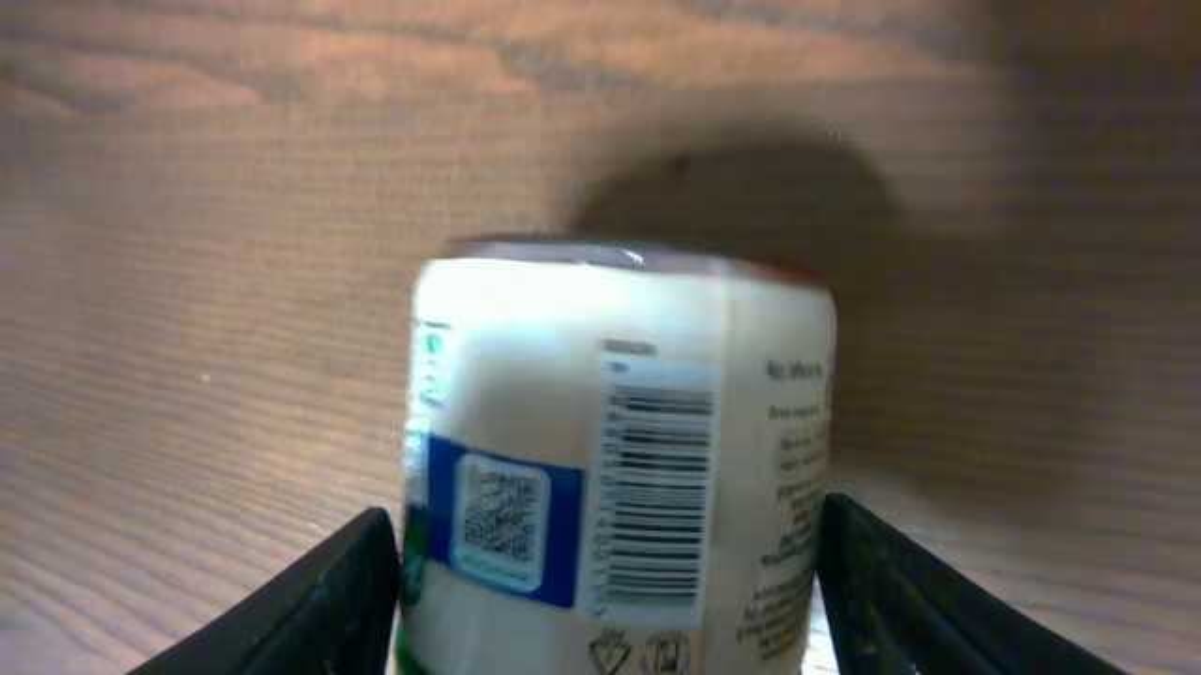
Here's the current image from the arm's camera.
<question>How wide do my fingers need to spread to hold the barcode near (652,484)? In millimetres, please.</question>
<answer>15</answer>
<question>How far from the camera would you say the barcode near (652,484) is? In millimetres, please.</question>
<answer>75</answer>
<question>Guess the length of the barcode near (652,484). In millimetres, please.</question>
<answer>32</answer>
